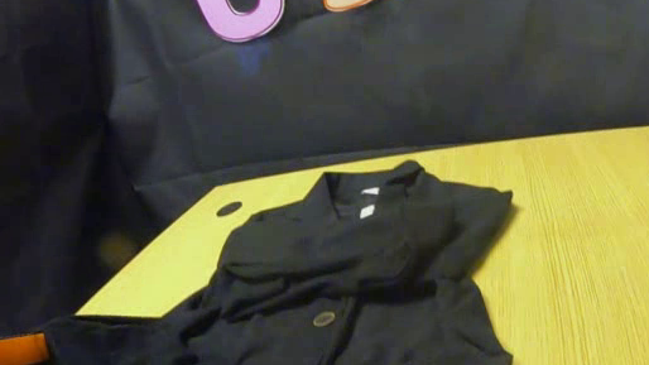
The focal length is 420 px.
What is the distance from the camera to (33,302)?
91.7 cm

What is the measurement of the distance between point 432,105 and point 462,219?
483 mm

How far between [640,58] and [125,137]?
142.3cm

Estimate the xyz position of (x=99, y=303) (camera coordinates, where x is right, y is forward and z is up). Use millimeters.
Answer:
(-362, 564, -197)

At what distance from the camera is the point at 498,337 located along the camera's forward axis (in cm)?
28.0

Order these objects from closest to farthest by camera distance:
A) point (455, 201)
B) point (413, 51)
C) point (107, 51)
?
point (455, 201) → point (413, 51) → point (107, 51)

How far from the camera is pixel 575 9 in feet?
2.061

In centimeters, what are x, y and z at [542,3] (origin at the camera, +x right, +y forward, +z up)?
(39.7, 65.7, 41.4)

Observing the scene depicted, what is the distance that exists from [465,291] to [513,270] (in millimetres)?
62

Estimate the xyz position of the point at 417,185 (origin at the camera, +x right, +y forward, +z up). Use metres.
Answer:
(0.133, 0.593, -0.001)

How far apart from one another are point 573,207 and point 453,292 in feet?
0.714

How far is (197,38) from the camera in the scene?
1047 millimetres

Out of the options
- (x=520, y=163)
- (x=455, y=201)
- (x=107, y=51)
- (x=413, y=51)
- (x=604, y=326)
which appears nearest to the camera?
(x=604, y=326)

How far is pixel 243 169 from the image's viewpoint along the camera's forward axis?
1.162 m

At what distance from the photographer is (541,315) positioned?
28.6 centimetres

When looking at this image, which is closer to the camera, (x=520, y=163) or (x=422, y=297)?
(x=422, y=297)

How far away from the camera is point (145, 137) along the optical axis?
1.258m

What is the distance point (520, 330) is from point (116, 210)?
4.247ft

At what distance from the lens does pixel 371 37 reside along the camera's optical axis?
0.854m

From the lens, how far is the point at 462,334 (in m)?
0.287

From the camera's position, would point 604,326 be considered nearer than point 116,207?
Yes

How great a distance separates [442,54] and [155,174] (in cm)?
97.5

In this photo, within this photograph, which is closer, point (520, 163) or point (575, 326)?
point (575, 326)
